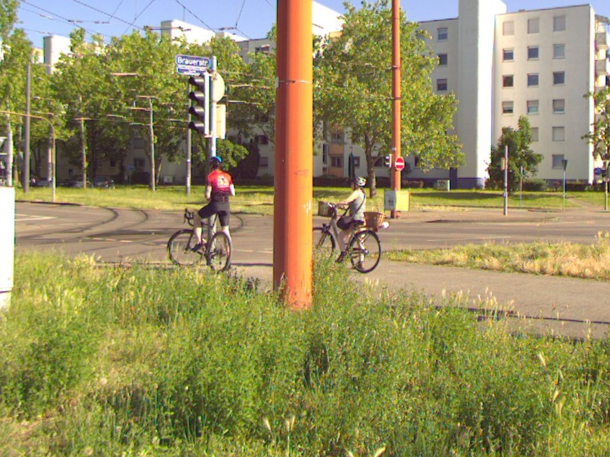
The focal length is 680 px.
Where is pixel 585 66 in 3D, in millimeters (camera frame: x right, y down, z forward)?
(28638, -15829, 67287)

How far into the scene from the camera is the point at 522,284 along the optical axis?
31.8 ft

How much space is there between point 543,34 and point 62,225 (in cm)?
5963

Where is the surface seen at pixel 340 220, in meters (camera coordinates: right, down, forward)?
(0.65, -0.15, 12.05)

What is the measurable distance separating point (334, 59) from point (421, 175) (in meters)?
24.4

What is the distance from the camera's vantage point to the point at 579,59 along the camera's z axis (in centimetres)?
6745

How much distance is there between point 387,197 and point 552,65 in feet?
150

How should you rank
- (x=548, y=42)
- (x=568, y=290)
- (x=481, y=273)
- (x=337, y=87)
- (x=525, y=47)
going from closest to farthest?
(x=568, y=290) → (x=481, y=273) → (x=337, y=87) → (x=548, y=42) → (x=525, y=47)

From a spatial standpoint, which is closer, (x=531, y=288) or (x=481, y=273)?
(x=531, y=288)

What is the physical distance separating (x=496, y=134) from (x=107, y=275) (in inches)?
2717

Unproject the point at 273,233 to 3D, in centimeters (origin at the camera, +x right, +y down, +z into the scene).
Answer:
(-35, 5, 769)

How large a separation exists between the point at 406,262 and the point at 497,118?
209 feet

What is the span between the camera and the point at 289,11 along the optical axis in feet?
24.4

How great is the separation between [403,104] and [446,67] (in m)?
26.0

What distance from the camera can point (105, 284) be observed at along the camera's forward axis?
27.4ft

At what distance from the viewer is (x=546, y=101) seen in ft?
228

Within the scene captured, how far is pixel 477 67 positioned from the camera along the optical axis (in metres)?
68.8

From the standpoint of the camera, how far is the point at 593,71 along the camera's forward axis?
2873 inches

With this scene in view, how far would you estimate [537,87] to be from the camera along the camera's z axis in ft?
229

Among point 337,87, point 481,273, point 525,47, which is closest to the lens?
point 481,273

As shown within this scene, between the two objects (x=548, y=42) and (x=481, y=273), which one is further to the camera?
(x=548, y=42)

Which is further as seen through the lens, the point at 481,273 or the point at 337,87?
the point at 337,87

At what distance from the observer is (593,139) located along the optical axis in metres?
57.8
